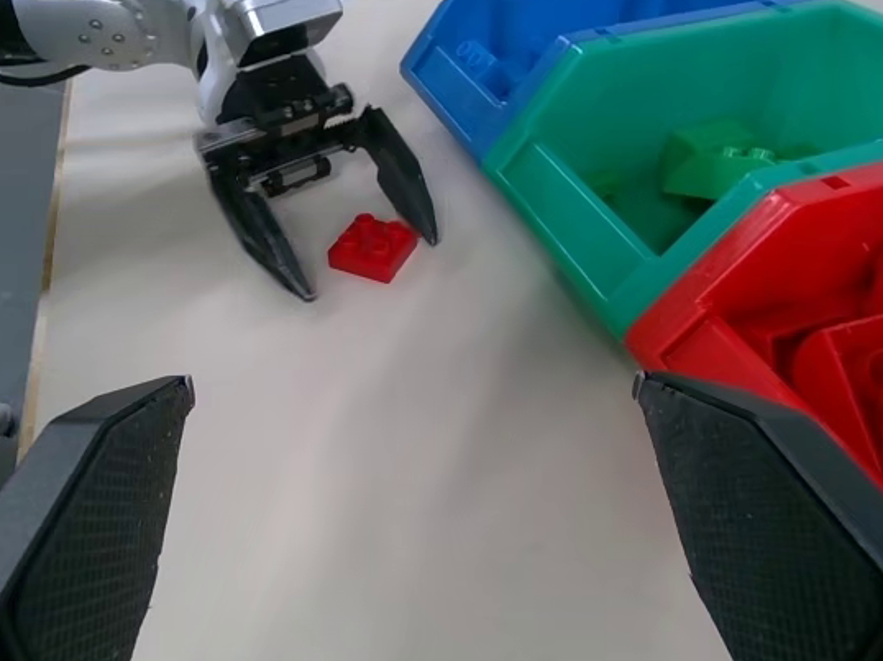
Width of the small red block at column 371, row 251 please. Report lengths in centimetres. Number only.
3.2
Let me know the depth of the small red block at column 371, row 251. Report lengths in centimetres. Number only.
28.8
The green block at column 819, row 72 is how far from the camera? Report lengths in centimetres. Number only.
28.9
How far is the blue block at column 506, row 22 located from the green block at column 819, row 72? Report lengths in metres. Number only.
0.148
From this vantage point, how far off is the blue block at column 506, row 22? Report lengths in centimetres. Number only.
33.3
